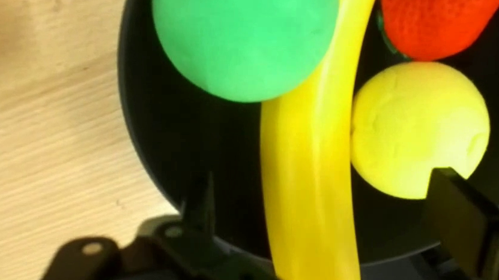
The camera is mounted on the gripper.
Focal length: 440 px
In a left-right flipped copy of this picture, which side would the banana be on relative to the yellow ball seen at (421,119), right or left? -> right
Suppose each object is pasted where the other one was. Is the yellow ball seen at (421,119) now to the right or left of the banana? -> left
